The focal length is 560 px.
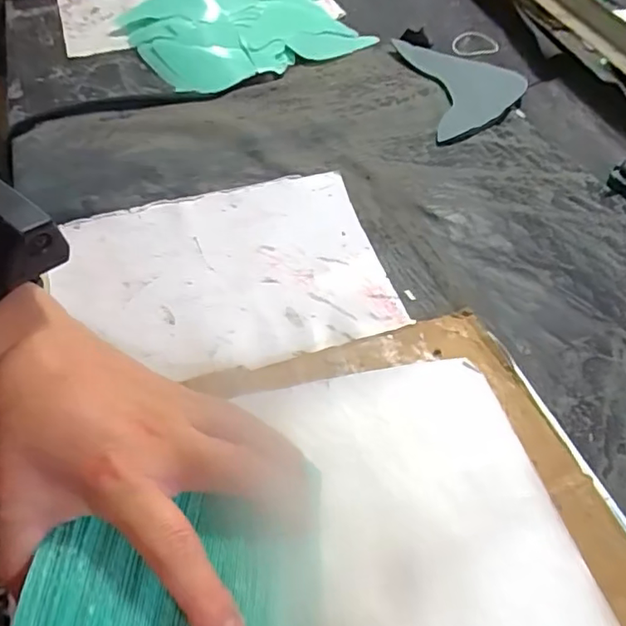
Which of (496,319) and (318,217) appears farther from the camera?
(318,217)

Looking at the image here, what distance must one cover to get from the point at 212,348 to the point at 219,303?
39 millimetres

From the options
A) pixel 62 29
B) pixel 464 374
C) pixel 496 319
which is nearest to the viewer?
pixel 464 374

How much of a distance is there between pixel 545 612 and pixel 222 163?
1.384 feet

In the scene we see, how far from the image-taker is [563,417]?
1.225 ft

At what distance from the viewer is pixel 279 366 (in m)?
0.39

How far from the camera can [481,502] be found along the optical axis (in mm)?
325

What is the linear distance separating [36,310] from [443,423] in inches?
9.51

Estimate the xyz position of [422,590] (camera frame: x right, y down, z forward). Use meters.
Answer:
(0.059, 0.149, 0.299)

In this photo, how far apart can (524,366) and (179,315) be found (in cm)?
25.2

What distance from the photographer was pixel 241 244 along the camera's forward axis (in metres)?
0.46

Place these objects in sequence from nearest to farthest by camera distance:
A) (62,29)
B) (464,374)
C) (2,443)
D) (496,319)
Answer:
(2,443), (464,374), (496,319), (62,29)

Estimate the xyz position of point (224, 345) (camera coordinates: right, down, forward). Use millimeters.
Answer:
(-64, 24, 403)

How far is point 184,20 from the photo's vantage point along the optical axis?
62.8 centimetres

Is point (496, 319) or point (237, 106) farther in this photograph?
point (237, 106)

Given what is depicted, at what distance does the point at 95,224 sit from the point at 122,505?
29.4cm

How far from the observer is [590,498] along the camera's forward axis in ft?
1.08

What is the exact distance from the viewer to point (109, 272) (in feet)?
1.43

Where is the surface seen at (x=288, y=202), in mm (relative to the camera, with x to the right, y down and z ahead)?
(-21, -97, 489)

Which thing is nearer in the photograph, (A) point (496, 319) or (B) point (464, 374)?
(B) point (464, 374)

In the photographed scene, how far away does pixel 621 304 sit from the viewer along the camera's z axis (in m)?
0.43

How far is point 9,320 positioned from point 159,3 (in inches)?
20.93

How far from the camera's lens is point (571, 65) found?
607mm
